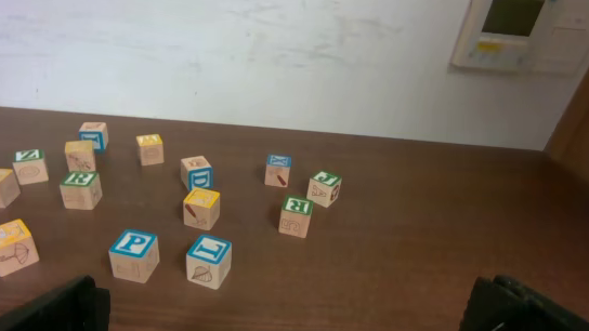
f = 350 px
(1) Is point (471, 111) or point (343, 282) the nearer one?
Solution: Point (343, 282).
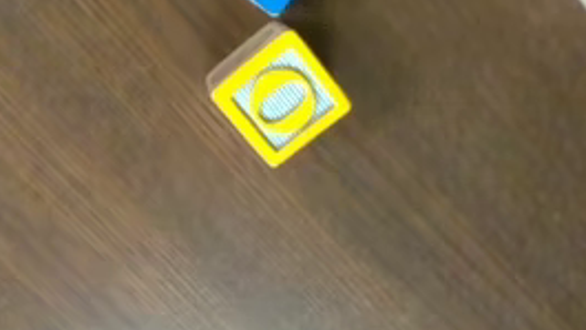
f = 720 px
(2) Is point (16, 67) or point (516, 322) the nearer one?
Solution: Point (16, 67).
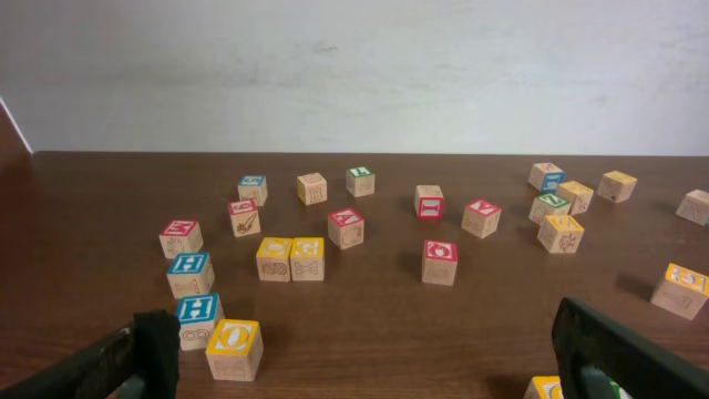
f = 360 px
(3) Is point (401, 214) or point (445, 160) the nearer one?
Solution: Point (401, 214).
